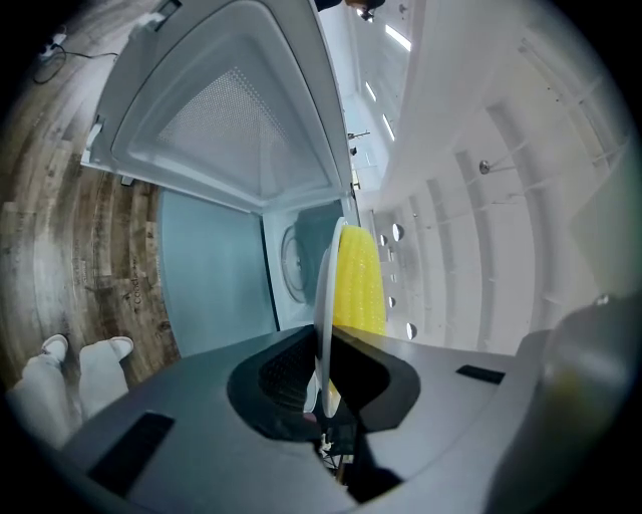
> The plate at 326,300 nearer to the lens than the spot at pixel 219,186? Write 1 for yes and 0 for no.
1
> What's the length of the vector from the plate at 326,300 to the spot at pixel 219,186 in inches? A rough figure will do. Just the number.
9
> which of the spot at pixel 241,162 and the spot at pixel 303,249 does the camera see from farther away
spot at pixel 303,249
